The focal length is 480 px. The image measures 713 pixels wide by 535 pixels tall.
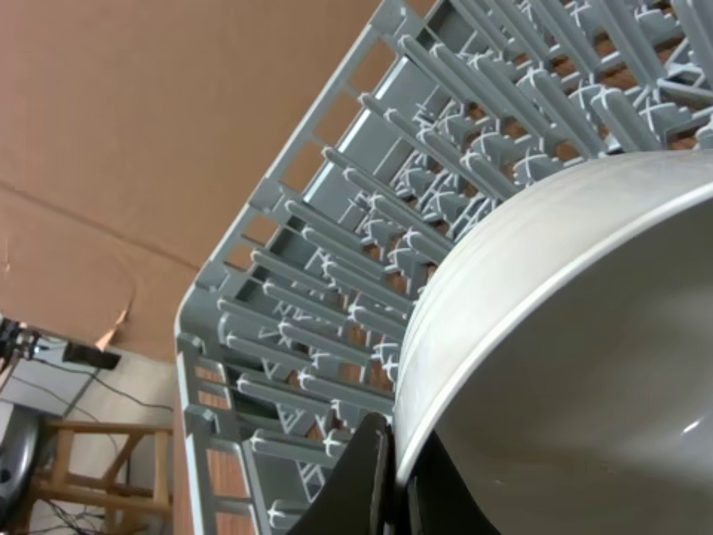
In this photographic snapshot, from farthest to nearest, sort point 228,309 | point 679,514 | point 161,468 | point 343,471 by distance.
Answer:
point 161,468
point 228,309
point 679,514
point 343,471

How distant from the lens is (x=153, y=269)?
1.872 ft

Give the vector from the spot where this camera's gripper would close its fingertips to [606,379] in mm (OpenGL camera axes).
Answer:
(67, 1, -42)

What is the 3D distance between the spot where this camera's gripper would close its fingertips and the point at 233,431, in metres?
0.312

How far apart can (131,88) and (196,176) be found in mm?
101

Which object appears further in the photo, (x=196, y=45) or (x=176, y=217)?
(x=176, y=217)

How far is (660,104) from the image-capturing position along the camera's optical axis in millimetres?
252

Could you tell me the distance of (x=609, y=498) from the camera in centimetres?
13.2

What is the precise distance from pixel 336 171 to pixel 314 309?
137 millimetres

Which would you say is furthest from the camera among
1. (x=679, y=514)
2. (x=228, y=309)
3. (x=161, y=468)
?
(x=161, y=468)

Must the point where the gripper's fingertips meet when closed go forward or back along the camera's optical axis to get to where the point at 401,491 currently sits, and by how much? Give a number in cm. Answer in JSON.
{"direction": "back", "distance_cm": 2.7}

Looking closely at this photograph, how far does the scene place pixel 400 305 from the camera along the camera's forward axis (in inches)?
13.88

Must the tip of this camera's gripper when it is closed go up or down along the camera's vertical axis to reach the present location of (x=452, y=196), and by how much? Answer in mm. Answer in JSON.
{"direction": "up", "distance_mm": 87}

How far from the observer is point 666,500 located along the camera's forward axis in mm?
127

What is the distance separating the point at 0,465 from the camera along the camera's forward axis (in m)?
1.564

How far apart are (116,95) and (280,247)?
0.204 m

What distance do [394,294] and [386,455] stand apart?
10.83 inches

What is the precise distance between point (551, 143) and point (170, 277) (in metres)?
0.447

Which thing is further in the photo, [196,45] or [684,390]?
[196,45]

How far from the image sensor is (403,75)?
1.400ft

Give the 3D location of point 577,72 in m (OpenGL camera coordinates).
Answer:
(0.149, 0.133, -0.315)

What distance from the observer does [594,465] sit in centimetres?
13.6

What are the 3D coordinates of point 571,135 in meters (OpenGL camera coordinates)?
(0.123, 0.076, -0.268)

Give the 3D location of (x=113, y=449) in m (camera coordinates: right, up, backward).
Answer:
(-1.023, -0.771, -2.118)

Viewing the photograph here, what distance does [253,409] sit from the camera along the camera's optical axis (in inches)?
16.48

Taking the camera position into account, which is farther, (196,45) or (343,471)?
(196,45)

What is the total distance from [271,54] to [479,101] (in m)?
0.229
